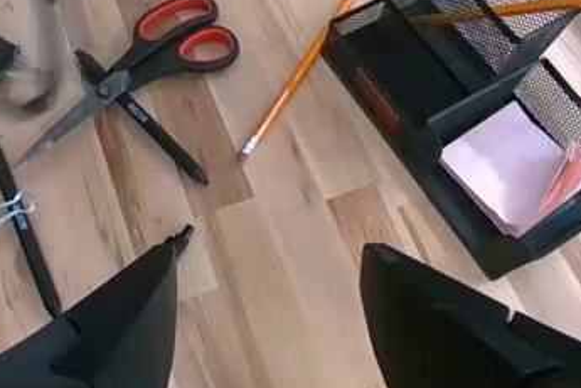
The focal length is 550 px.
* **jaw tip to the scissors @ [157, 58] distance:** 12 inches
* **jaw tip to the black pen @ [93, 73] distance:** 13 inches
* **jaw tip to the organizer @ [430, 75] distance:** 13 inches
